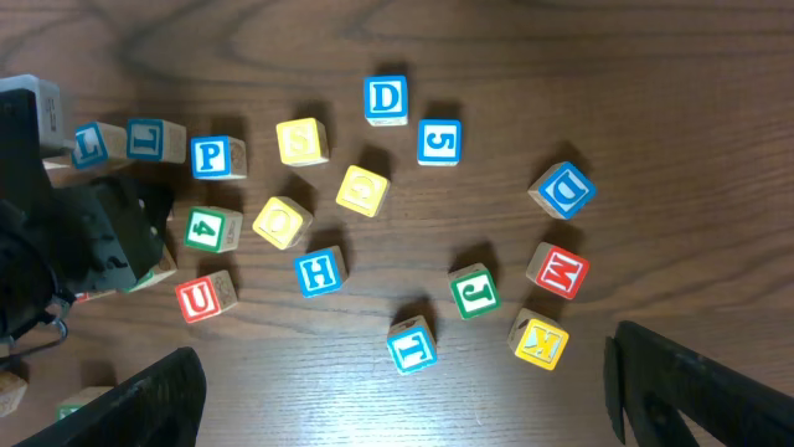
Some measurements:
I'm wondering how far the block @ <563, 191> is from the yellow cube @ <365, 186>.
141 mm
